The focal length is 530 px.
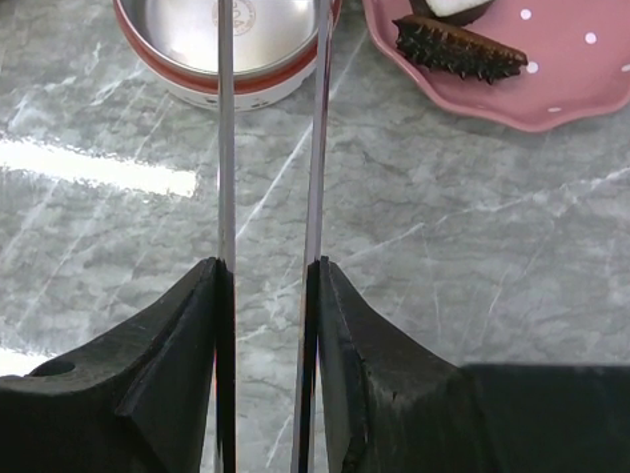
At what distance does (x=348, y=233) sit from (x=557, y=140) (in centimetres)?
13.7

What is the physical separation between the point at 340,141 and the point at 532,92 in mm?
115

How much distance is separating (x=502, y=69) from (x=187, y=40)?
0.176 metres

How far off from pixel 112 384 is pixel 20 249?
0.258 m

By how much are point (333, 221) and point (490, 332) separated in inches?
4.29

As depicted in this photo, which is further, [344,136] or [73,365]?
[344,136]

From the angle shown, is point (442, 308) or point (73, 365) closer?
point (73, 365)

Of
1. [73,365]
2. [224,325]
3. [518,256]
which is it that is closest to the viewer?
[73,365]

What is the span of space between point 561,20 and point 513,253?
141mm

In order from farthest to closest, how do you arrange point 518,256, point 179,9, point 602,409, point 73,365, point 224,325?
point 518,256 > point 179,9 > point 224,325 > point 73,365 > point 602,409

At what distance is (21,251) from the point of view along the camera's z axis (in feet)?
0.924

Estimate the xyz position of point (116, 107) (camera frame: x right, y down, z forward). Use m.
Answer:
(-0.114, -0.074, 0.290)

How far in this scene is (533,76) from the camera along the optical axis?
0.306 metres

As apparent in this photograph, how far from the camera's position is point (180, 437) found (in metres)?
0.084

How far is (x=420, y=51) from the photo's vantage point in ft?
0.909

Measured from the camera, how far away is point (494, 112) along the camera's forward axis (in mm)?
288

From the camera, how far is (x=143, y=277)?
11.32 inches

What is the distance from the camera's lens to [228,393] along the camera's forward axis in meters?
0.135

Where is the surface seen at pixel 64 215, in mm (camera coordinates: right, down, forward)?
(-140, -12, 285)

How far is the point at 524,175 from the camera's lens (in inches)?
12.27

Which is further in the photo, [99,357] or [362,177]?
[362,177]

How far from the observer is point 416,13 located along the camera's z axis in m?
0.297

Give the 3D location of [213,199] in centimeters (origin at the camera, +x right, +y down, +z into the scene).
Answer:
(-5.7, -2.1, 29.3)
